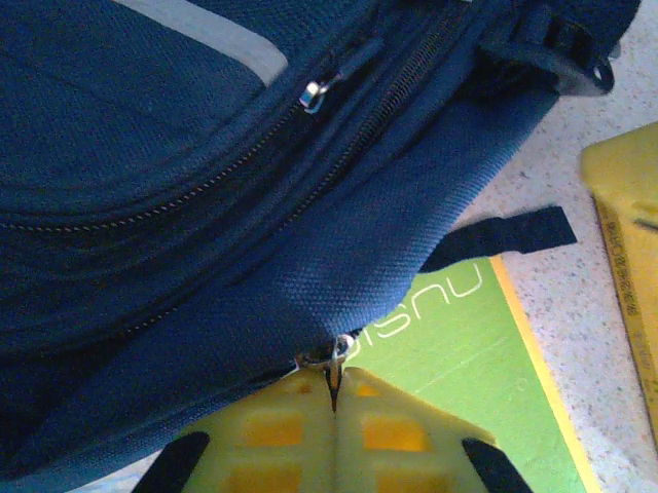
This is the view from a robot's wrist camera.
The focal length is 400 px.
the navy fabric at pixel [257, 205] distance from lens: 13 centimetres
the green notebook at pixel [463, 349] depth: 21 centimetres
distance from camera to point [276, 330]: 10 centimetres
